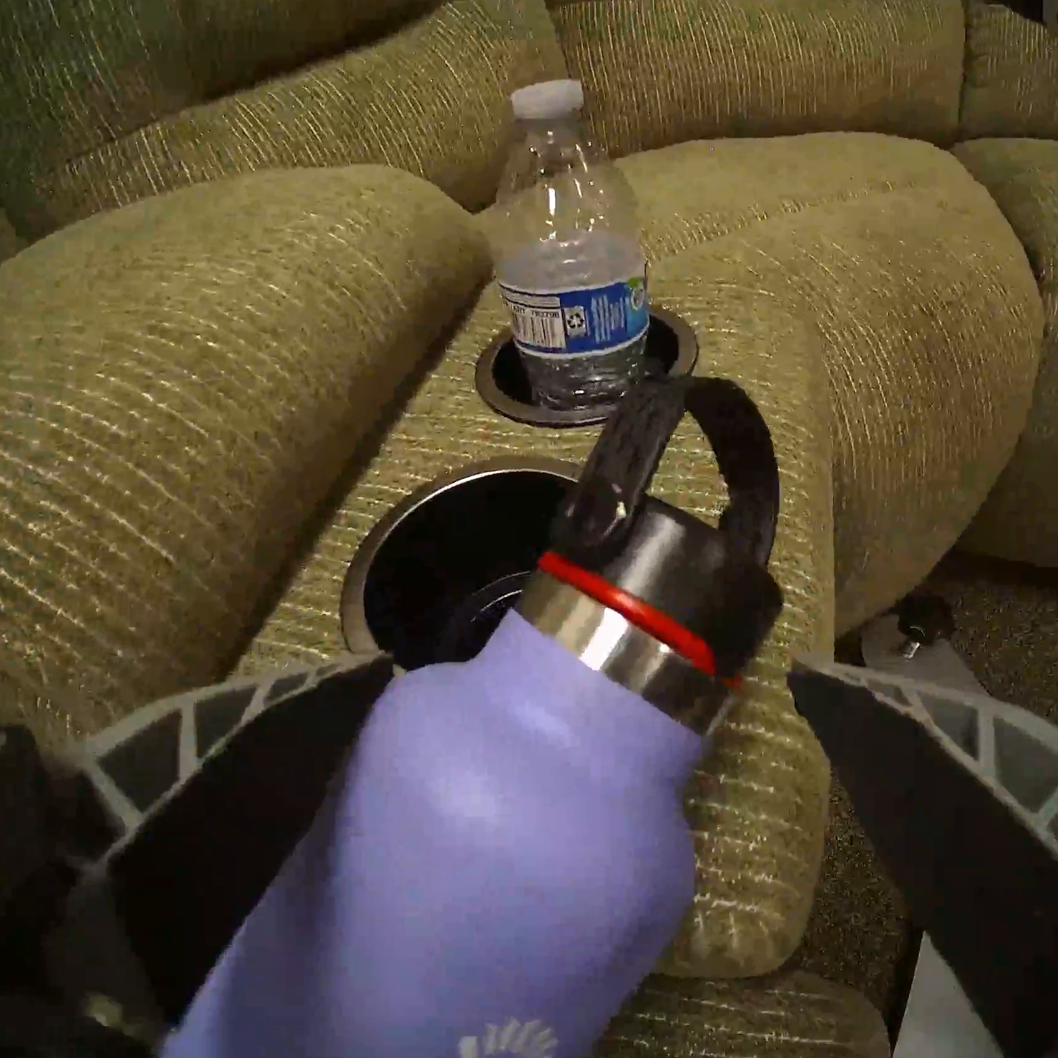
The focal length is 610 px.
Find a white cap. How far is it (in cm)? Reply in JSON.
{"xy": [541, 101], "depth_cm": 21.6}
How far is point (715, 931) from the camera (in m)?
0.135
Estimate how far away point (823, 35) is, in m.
0.727
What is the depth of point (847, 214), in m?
0.520
